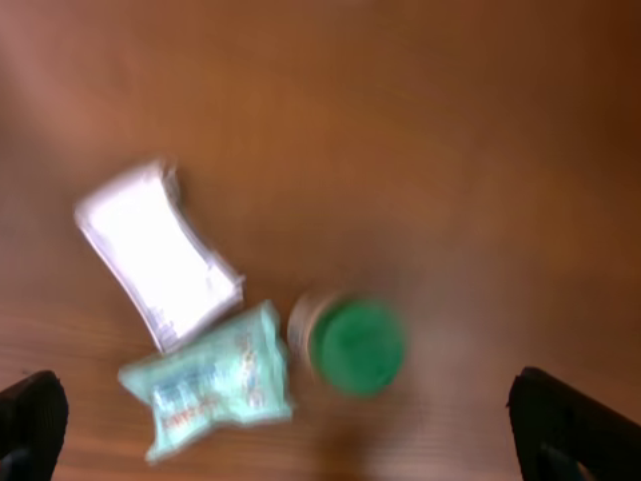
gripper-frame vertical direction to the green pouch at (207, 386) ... down
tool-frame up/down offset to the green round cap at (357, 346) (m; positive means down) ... +0.12
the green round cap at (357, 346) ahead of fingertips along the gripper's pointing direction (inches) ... 7
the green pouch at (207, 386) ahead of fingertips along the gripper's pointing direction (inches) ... 6
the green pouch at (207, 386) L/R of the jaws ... left
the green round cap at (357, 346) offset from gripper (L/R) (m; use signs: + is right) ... +0.05
